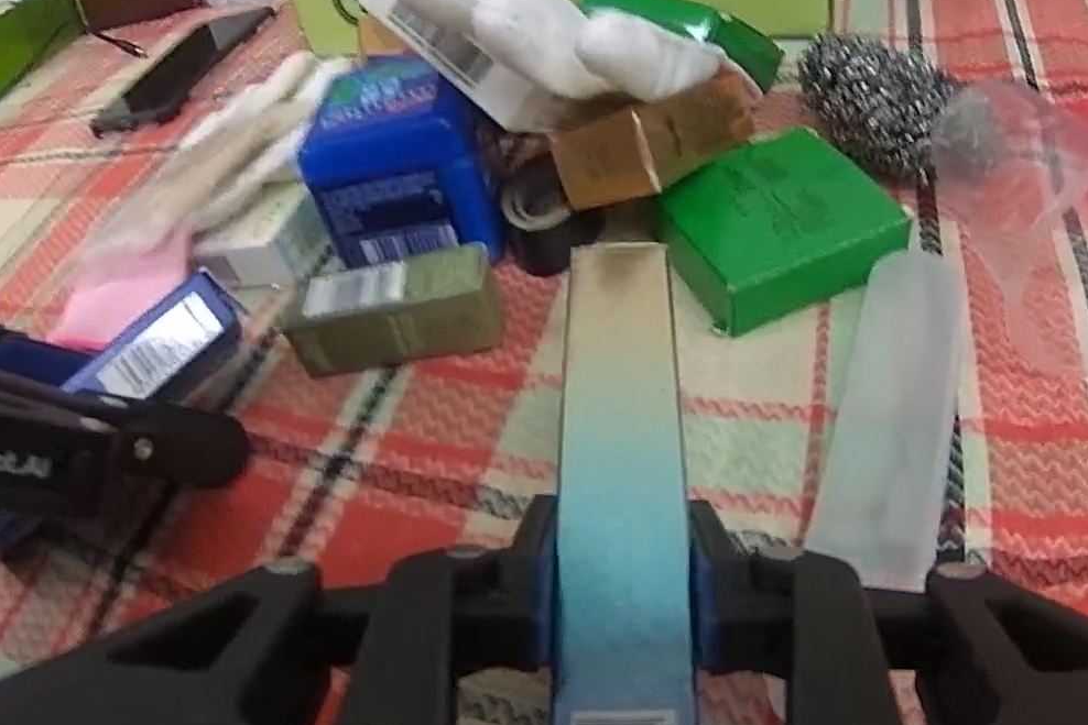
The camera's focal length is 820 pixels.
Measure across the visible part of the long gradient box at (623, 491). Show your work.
Real size ≈ 2.0 cm
Edges: (559, 491), (685, 491)
Size in the image = 685 - 559 = 126 px
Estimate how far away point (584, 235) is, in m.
0.253
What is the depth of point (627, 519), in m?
0.124
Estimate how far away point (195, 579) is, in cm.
18.4
